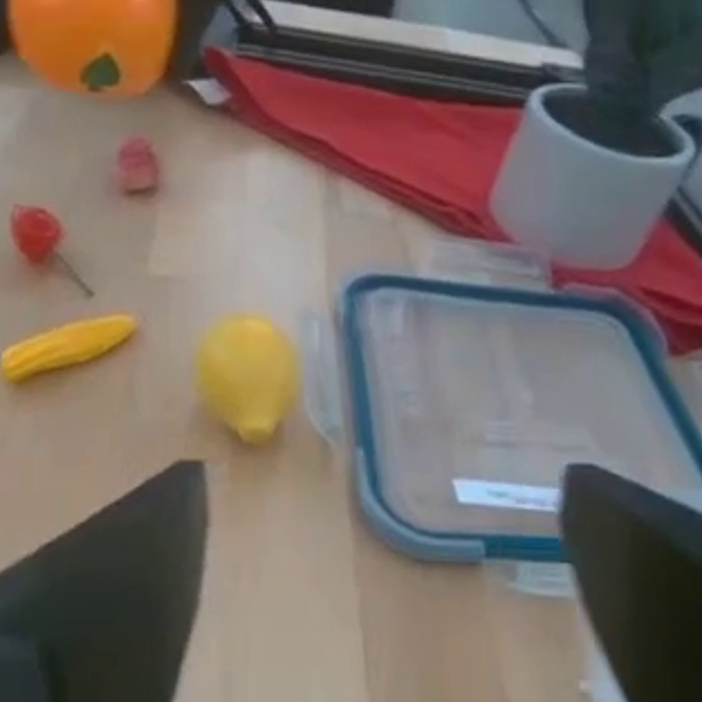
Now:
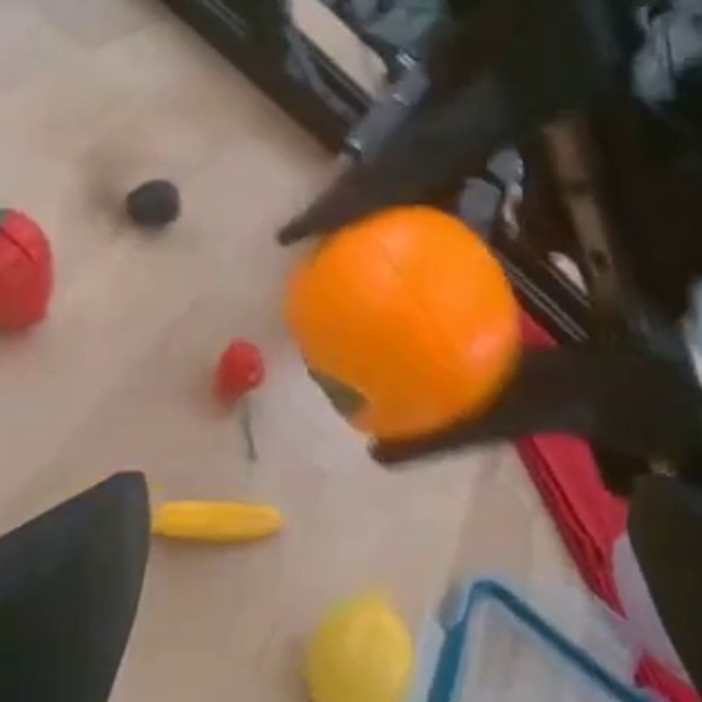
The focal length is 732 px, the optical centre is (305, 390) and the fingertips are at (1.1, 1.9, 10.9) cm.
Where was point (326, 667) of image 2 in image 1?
[210, 381]
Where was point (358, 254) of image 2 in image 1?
out of view
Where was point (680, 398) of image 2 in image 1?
out of view
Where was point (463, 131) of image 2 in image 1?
out of view
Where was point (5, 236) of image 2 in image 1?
out of view
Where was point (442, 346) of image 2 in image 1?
out of view
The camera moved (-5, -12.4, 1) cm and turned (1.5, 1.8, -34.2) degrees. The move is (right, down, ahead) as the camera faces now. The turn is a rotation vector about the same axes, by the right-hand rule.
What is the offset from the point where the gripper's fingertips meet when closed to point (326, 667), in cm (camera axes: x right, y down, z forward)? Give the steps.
Match in image 1: (210, 381)
Lens distortion: small
Without the rotation = (210, 381) rotated by (-1.5, -1.8, 34.2) degrees = (204, 340)
Shift in y = 340 − 667 = -327 px
Pixels from centre = 340 − 390 = -50 px
Depth = (focal length × move down − pixels from centre × move ahead) ÷ shift = (732 × (-12.4) − (-50) × 1) ÷ (-327) = (-9076.8 − (-50)) ÷ (-327) = -9026.8 ÷ (-327) = 27.6 cm
Right of the camera = (x − centre x) × depth ÷ focal length = (326 − 305) × 27.6 ÷ 732 = 0.8 cm
Down from the camera = (y − centre y) × depth ÷ focal length = (667 − 390) × 27.6 ÷ 732 = 10.4 cm
Offset = (right, down, depth) − fingertips = (0.8, 10.4, 27.6) − (1.1, 1.9, 10.9) = (-0.3, 8.5, 16.7) cm
Is that point where the fingertips would close? no
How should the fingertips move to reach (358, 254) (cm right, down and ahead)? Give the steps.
Match in image 1: out of view, so can't triangulate
Estimated depth ≈ 15.7 cm
Right of the camera = (x − centre x) × depth ÷ focal length = (358 − 305) × 15.7 ÷ 732 = 1.1 cm
Down from the camera = (y − centre y) × depth ÷ focal length = (254 − 390) × 15.7 ÷ 732 = -2.9 cm
Offset = (right, down, depth) − fingertips = (1.1, -2.9, 15.7) − (1.1, 1.9, 10.9) = (0.0, -4.8, 4.8) cm
Is that point where the fingertips would close? no
